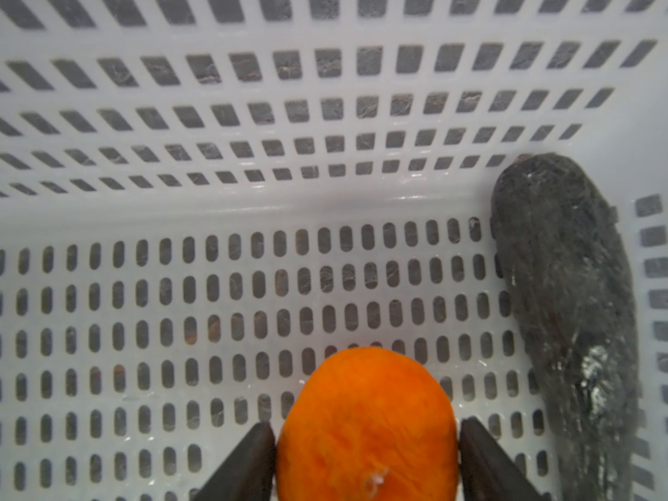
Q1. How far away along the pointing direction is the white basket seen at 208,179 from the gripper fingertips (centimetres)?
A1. 5.3 centimetres ahead.

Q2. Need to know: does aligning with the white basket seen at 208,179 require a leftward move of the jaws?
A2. yep

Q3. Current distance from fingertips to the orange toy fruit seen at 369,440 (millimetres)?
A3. Around 20 millimetres to the orange toy fruit seen at 369,440.

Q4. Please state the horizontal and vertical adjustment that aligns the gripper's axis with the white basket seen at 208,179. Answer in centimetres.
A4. To center the white basket seen at 208,179 on the tool axis, the gripper moves 5.4 centimetres to the left and 6.4 centimetres up.

